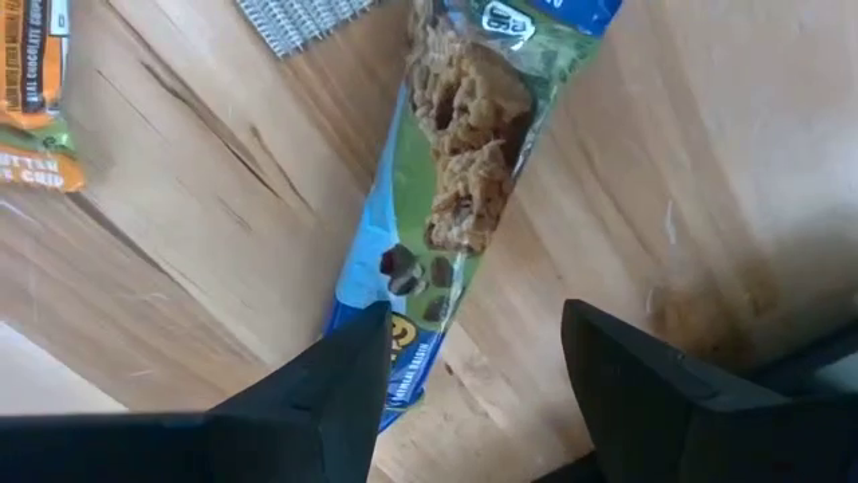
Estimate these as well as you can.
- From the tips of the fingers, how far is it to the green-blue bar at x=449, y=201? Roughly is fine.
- 3 cm away.
